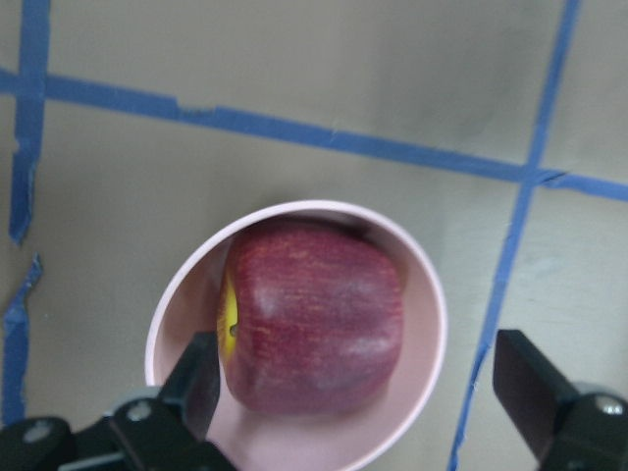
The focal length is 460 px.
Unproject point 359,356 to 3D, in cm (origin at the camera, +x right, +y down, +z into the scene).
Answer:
(1.4, 4.7, 17.6)

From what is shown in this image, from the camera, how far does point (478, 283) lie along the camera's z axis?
0.848 feet

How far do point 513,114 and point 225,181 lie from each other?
0.15m

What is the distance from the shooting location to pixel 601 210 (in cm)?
27.2

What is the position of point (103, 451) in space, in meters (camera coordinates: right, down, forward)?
(-0.046, 0.046, 0.097)

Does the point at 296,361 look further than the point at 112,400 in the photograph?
No

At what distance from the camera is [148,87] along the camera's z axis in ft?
0.62

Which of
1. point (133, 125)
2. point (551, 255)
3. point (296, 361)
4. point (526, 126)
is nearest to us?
point (296, 361)

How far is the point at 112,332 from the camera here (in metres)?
0.21

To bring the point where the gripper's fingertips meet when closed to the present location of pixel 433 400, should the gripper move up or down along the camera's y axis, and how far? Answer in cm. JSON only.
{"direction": "down", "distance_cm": 5.9}

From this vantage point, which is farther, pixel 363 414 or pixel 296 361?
pixel 363 414

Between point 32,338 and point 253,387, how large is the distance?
0.10 metres

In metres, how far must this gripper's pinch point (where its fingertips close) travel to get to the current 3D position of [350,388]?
0.03

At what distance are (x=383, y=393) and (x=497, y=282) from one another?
99mm

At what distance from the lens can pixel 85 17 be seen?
17.8 cm

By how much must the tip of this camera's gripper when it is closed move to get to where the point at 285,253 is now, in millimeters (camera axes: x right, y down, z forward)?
(-25, -31, 12)

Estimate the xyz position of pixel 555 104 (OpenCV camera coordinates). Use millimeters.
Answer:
(126, -70, 247)

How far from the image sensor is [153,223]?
20.2cm

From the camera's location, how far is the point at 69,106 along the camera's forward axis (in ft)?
0.60

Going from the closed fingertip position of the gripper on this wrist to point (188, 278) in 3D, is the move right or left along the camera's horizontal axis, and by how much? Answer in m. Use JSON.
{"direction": "left", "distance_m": 0.062}

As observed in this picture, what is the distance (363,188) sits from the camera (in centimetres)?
22.7

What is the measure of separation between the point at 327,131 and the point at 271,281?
0.275ft

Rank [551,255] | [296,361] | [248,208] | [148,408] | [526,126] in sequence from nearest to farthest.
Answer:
[148,408] < [296,361] < [248,208] < [526,126] < [551,255]

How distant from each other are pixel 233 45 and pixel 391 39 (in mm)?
73

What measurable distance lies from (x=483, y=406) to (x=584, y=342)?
7.9 centimetres

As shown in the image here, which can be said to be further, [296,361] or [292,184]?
[292,184]

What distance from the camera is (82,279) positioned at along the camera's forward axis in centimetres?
19.9
